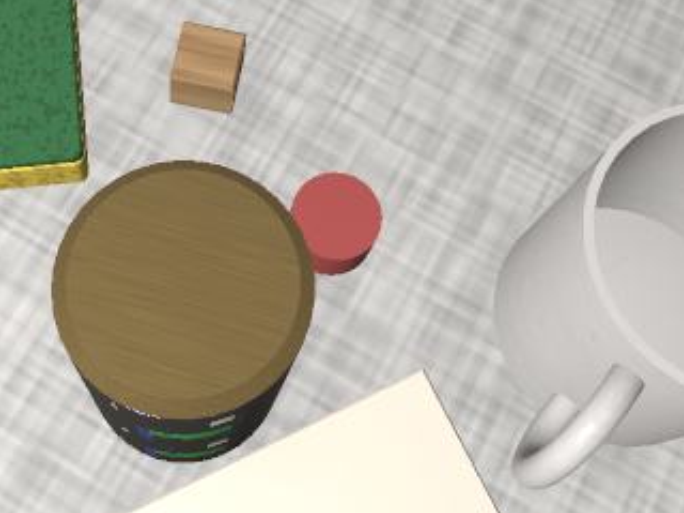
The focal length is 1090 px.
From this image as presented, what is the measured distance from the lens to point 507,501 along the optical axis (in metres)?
0.388

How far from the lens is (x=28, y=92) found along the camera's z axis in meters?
0.374

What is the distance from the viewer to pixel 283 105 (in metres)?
0.416

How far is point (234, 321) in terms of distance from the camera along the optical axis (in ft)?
0.877

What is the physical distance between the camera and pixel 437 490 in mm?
323

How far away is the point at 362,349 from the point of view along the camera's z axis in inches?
15.55

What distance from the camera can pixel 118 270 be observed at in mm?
267

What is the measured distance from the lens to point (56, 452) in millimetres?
371
